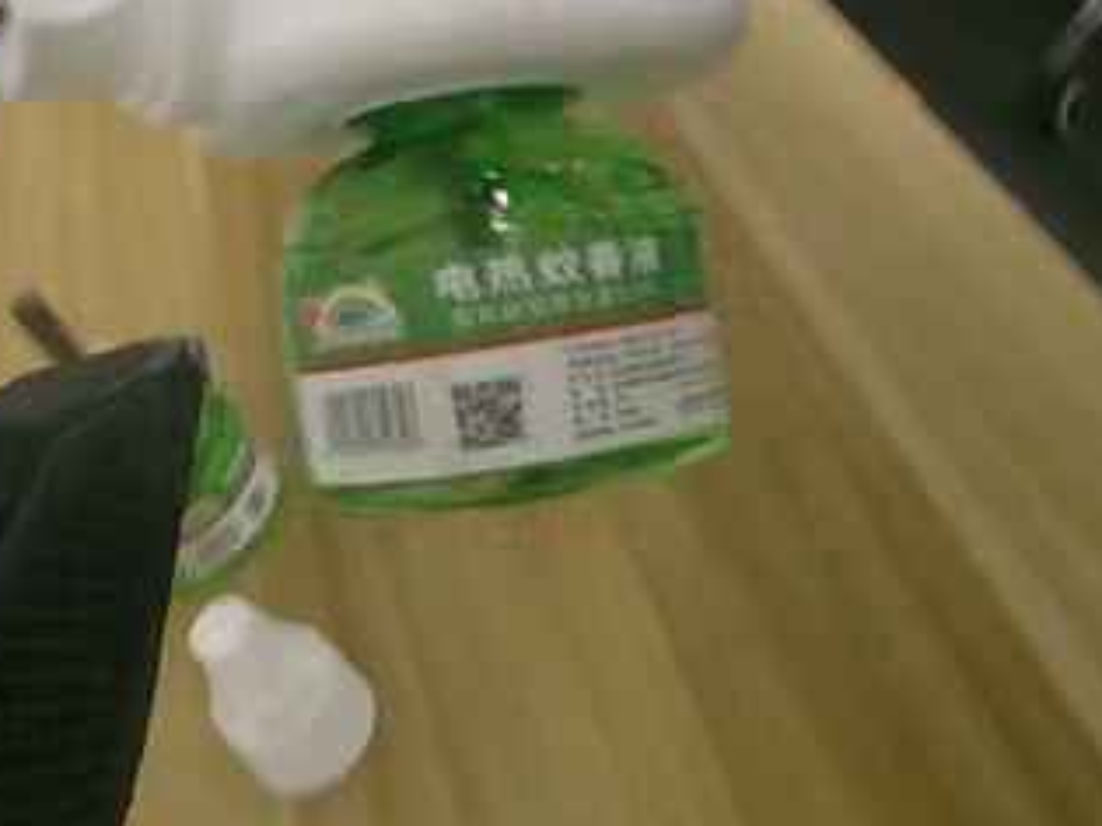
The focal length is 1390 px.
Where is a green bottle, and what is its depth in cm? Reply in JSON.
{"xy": [498, 295], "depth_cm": 11.2}
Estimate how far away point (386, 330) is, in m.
0.113
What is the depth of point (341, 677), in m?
0.247
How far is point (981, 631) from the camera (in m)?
0.243
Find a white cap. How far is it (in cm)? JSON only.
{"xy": [295, 708], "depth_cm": 23.8}
